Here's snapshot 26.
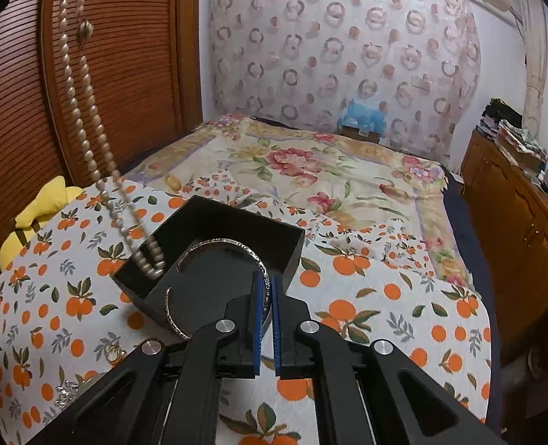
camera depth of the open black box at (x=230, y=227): 0.25 meters
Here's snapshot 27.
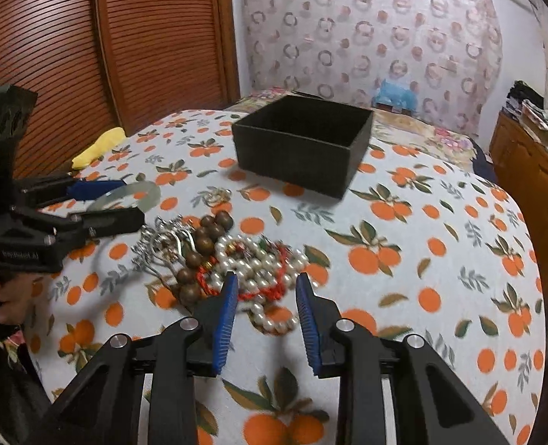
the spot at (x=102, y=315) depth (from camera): 0.14 meters
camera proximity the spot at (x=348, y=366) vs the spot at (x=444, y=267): the spot at (x=348, y=366)
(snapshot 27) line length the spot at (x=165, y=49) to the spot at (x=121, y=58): 0.25 meters
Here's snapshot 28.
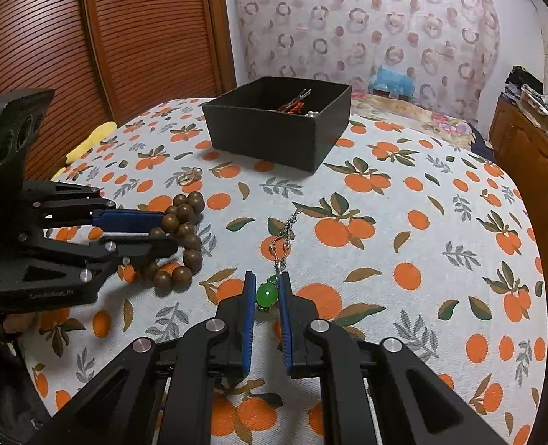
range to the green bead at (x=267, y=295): 0.12 meters
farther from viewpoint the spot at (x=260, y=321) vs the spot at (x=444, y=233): the spot at (x=444, y=233)
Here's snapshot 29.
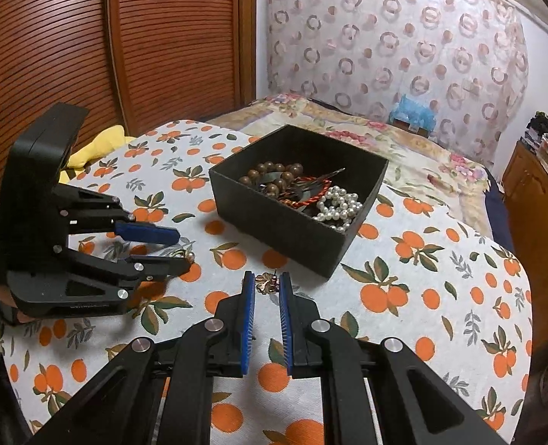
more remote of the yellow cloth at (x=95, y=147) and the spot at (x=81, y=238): the yellow cloth at (x=95, y=147)
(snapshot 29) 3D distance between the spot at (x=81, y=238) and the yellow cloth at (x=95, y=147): 0.46 meters
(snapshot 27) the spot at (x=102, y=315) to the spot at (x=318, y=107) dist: 0.34 meters
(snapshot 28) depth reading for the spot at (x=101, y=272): 0.10 meters
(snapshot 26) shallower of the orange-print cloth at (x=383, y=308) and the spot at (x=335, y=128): the orange-print cloth at (x=383, y=308)
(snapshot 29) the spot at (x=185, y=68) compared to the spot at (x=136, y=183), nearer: the spot at (x=136, y=183)
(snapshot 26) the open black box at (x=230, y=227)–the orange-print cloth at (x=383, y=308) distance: 0.18 meters
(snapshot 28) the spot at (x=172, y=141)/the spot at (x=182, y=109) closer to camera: the spot at (x=172, y=141)
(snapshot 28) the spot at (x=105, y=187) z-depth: 0.24 meters
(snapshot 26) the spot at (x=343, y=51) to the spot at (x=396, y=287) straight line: 1.89 meters
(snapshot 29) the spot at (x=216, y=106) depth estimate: 1.15 meters
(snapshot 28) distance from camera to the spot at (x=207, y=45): 1.02 meters
